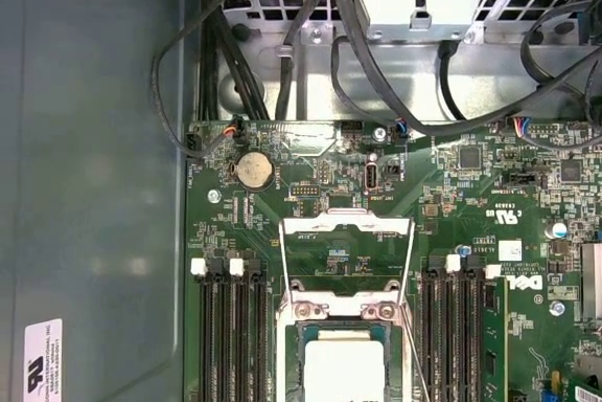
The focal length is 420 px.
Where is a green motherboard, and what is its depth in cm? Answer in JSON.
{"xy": [425, 249], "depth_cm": 23.5}
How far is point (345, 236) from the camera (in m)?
0.236
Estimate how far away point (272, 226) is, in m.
0.236
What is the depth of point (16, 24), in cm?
10.8
